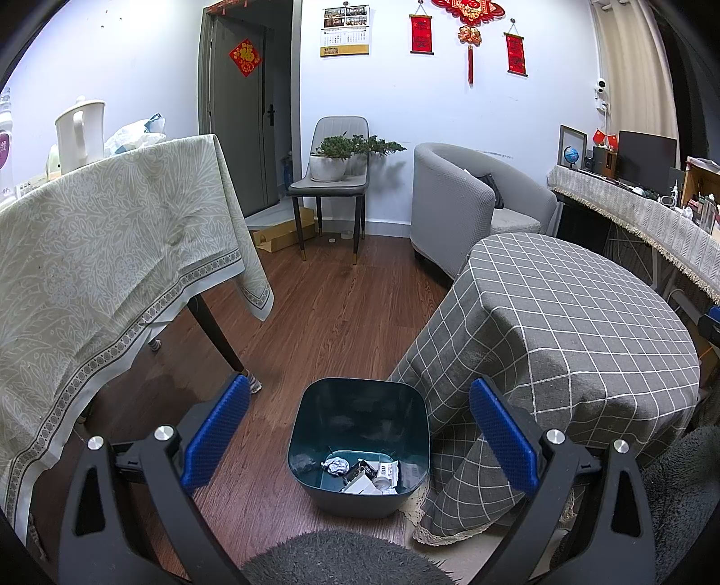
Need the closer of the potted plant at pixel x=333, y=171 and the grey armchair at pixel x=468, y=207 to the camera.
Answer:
The grey armchair
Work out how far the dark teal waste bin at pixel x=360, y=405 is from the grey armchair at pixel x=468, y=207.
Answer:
0.86 m
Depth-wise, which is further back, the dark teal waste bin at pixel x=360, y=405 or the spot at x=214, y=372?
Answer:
The spot at x=214, y=372
